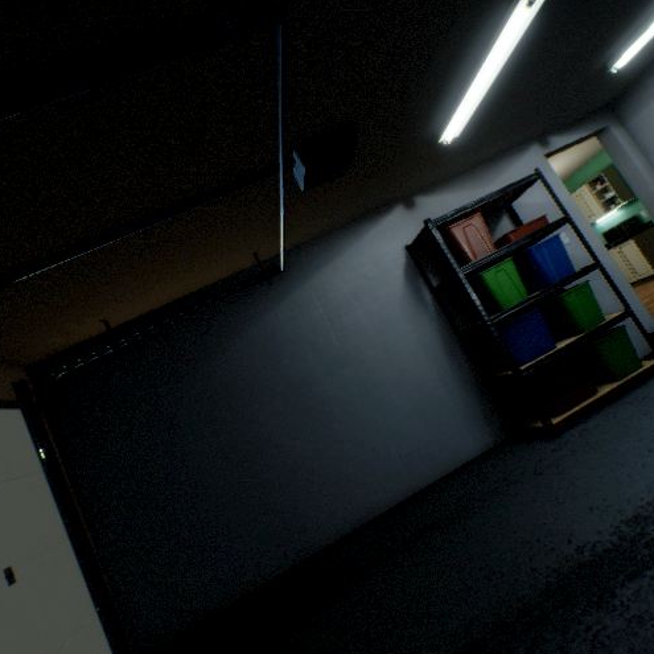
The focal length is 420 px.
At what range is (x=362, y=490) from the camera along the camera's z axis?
3670mm

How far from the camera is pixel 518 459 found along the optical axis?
129 inches

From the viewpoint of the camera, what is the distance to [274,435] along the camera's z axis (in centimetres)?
368

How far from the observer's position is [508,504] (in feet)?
8.73

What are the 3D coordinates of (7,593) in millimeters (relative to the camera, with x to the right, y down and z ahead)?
(-1739, 1447, 2327)

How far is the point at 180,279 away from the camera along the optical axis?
3.45 metres

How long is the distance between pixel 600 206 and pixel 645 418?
21.9 ft

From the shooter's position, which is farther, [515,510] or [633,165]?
[633,165]

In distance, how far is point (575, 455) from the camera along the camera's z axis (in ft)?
9.32

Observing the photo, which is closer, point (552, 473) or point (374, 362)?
point (552, 473)

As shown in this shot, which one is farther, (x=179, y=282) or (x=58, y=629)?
(x=179, y=282)

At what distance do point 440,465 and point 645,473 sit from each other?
1742 millimetres

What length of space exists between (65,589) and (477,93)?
4.20 meters

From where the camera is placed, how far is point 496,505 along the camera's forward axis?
8.94 feet

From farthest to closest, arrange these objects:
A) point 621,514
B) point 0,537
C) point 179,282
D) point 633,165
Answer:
point 633,165
point 179,282
point 0,537
point 621,514

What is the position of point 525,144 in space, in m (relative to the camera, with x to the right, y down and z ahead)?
(2.13, -1.97, 4.52)

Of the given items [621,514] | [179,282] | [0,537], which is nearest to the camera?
[621,514]

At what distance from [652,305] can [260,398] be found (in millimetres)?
5092

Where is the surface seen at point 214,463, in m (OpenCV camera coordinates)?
(-0.95, 1.14, 3.59)

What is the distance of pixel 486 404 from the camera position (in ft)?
12.9

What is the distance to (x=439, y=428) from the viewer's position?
3838 mm

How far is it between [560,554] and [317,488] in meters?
2.06

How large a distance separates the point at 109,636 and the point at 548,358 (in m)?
3.83
